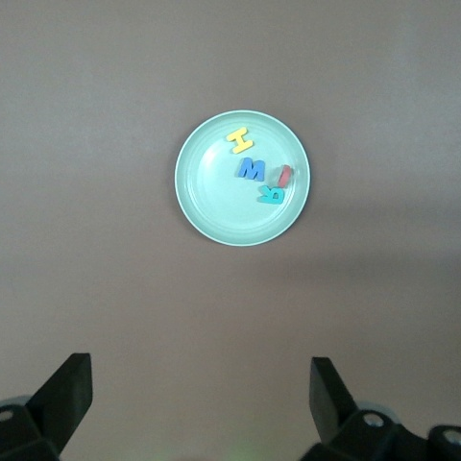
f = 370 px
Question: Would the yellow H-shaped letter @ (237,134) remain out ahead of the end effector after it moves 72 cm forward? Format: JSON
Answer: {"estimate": false}

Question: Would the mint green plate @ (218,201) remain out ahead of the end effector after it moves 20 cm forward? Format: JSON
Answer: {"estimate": true}

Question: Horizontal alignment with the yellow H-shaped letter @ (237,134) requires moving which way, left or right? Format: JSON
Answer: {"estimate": "right"}

